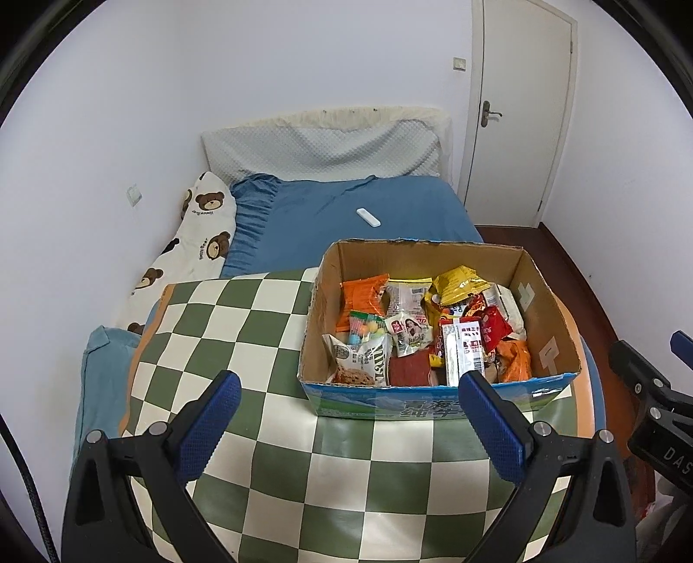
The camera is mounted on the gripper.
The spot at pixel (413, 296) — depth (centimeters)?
39.0 cm

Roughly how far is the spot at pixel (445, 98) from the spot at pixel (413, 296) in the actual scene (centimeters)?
149.3 cm

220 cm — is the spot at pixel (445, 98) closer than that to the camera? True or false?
True

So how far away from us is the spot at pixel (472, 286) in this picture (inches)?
14.1 in

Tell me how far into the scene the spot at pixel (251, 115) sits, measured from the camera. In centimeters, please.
123.8 cm

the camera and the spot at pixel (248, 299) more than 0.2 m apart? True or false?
True

